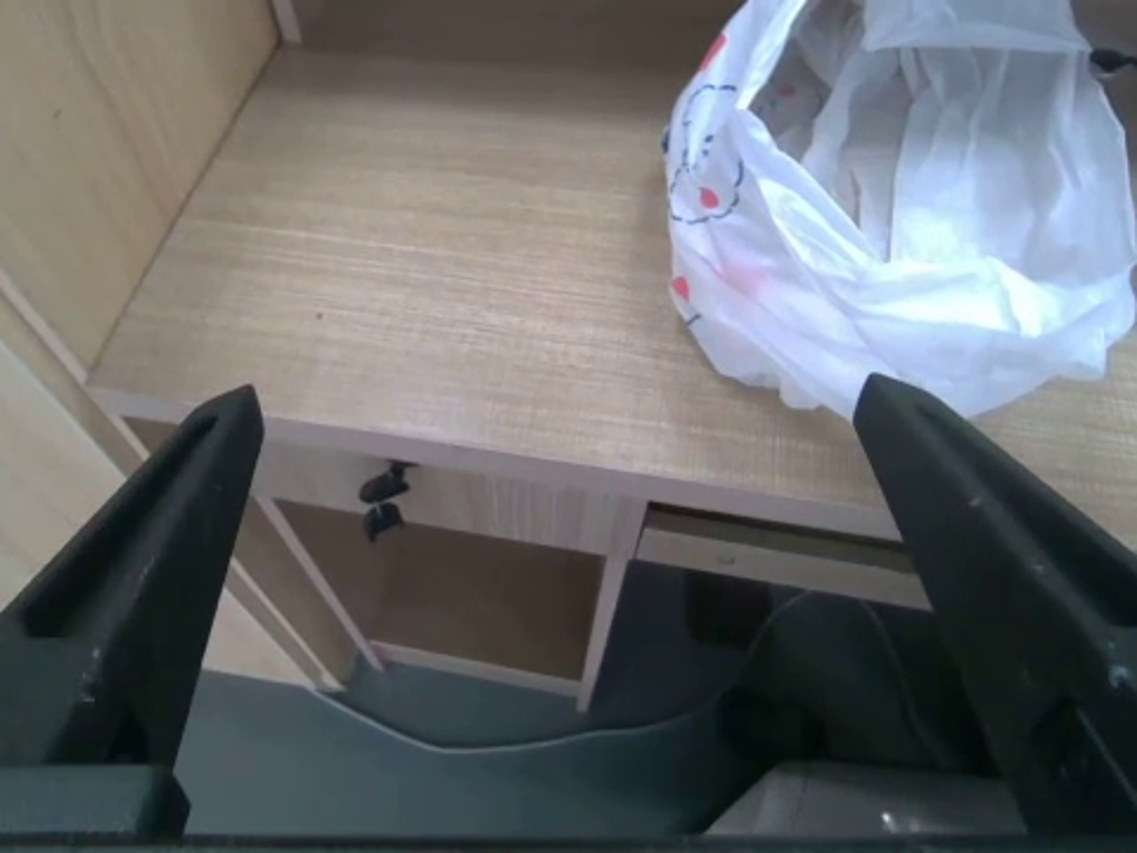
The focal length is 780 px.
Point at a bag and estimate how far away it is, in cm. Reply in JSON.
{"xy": [901, 214], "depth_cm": 46.2}
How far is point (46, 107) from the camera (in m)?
0.377
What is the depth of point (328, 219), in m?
0.491
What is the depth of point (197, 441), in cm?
11.3
